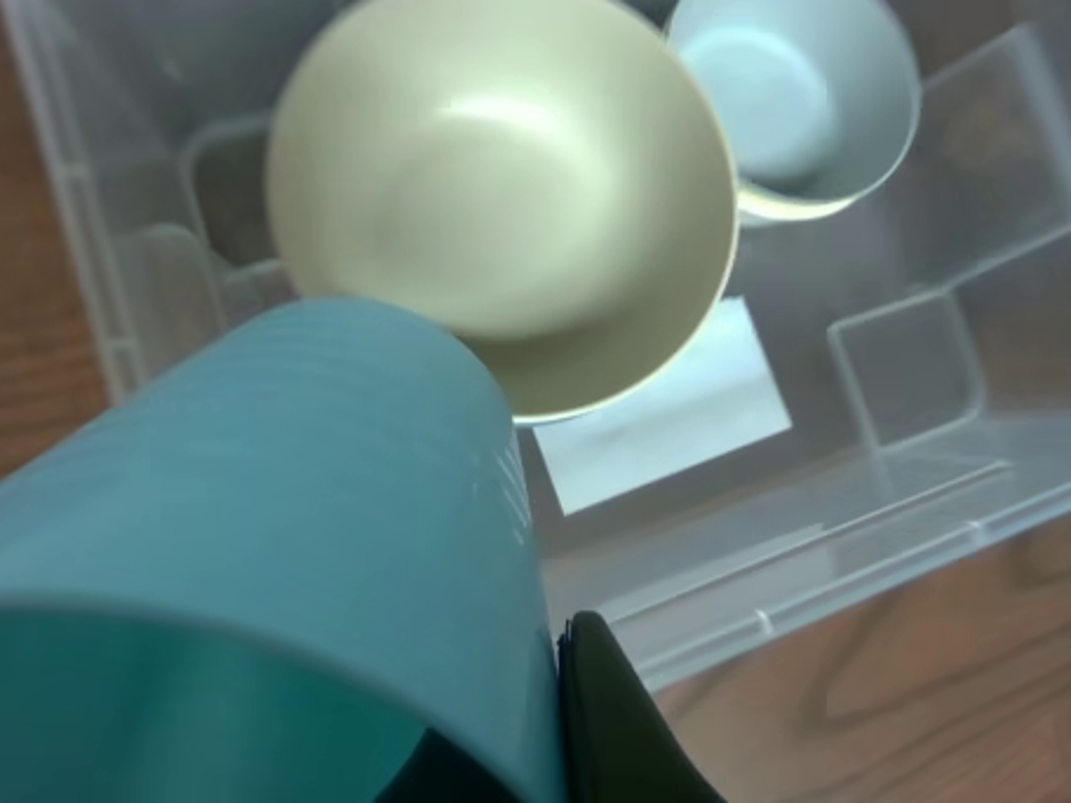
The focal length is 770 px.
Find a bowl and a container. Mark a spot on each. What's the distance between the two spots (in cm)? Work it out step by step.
Bowl: at (503, 165), depth ≈ 33.3 cm
Container: at (1008, 329), depth ≈ 41.2 cm
Offset in the image plane ≈ 27.9 cm
Depth offset = 41.2 - 33.3 = 7.9 cm
Distance = sqrt(offset in the image plane^2 + depth offset^2) = sqrt(27.9^2 + 7.9^2) = 29.0 cm
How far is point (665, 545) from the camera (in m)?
0.359
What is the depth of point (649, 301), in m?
0.301
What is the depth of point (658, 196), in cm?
30.9
